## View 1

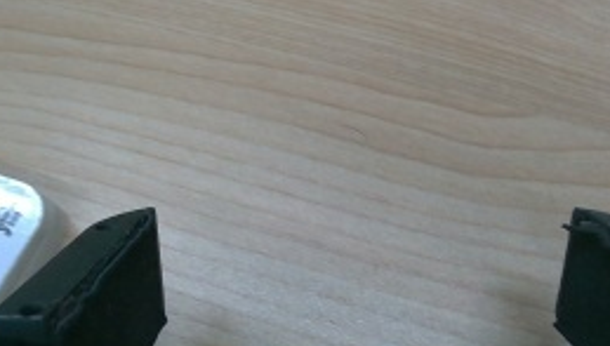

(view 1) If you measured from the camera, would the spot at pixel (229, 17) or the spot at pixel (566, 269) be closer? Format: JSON {"answer": "spot at pixel (566, 269)"}
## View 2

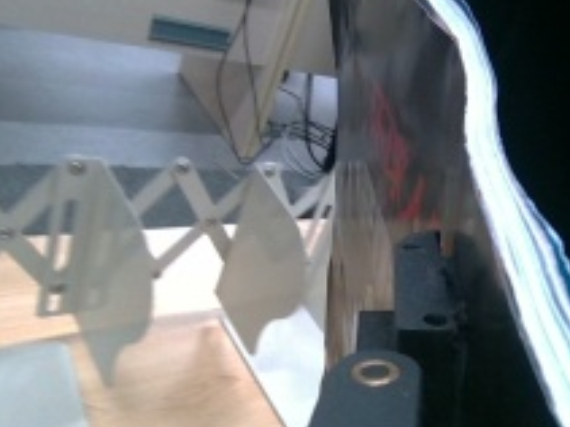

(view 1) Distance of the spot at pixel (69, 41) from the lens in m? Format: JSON {"answer_m": 0.162}
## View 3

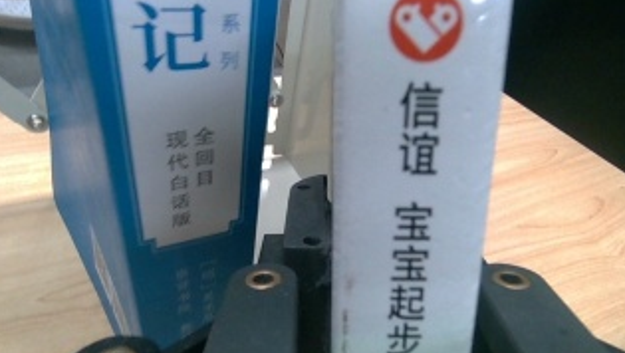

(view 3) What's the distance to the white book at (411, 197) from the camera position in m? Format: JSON {"answer_m": 0.053}
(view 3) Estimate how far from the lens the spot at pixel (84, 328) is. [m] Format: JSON {"answer_m": 0.193}
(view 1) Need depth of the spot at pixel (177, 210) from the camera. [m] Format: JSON {"answer_m": 0.130}
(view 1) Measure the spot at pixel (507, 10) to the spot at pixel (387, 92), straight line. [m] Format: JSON {"answer_m": 0.048}
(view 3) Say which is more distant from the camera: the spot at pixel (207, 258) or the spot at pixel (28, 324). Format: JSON {"answer": "spot at pixel (28, 324)"}
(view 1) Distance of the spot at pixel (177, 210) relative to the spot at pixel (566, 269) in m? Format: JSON {"answer_m": 0.089}
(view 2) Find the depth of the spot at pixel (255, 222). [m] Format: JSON {"answer_m": 0.453}
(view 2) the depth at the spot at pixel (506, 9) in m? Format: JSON {"answer_m": 1.527}
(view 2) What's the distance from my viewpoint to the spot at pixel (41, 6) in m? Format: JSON {"answer_m": 1.492}
